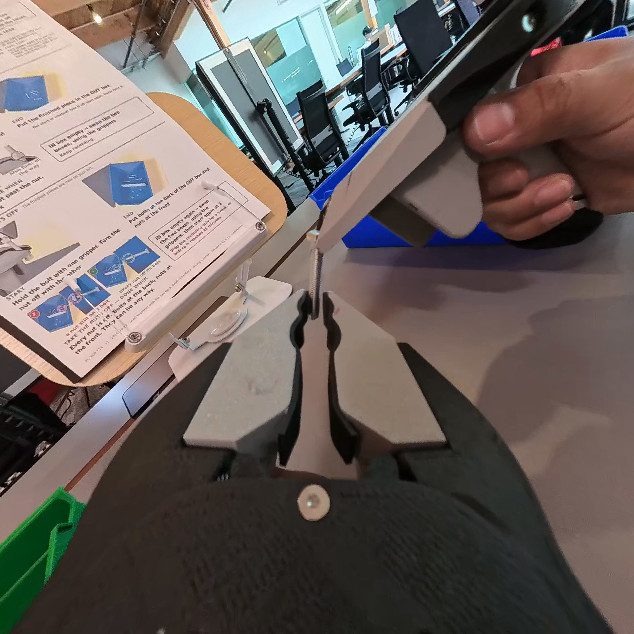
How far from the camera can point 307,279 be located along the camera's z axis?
43.8 centimetres

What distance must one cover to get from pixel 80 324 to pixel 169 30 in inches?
295.23

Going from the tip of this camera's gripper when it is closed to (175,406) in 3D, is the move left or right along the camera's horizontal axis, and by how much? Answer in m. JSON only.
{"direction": "left", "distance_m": 0.038}

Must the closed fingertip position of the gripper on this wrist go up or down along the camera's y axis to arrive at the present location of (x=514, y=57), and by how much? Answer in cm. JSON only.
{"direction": "up", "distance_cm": 7.5}

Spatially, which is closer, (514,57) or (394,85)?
(514,57)

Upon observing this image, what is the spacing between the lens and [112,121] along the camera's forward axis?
319mm

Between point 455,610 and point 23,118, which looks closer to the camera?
point 455,610

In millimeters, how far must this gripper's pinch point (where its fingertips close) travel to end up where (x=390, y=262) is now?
233

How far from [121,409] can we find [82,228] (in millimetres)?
303

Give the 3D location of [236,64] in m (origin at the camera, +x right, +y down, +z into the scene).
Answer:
(-0.226, -0.708, 0.746)

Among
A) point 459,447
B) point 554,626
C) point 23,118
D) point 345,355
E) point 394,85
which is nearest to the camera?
point 554,626

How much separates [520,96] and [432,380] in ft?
0.398

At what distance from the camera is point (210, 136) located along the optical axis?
1.183ft

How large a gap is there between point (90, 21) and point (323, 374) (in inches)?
281.04

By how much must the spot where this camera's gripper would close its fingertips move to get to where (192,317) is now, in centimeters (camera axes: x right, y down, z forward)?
(-26.7, 1.5, 41.8)

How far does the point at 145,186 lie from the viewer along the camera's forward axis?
317 millimetres

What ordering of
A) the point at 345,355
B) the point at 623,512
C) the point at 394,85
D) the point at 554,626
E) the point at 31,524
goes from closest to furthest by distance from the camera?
the point at 554,626 < the point at 345,355 < the point at 623,512 < the point at 31,524 < the point at 394,85

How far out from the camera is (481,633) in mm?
37

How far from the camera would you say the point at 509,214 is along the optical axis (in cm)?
14.1

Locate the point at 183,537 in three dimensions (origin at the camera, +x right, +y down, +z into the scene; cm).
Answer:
(-2.3, 3.7, 4.5)

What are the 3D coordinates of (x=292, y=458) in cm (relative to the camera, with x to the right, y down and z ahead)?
(-2.1, 12.2, 22.9)

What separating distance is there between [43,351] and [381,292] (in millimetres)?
354

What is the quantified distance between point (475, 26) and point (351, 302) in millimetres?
250

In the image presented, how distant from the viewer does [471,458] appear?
6.1cm

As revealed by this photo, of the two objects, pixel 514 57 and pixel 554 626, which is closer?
pixel 554 626

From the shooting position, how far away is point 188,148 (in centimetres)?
34.4

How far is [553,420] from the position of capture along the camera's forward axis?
0.529 ft
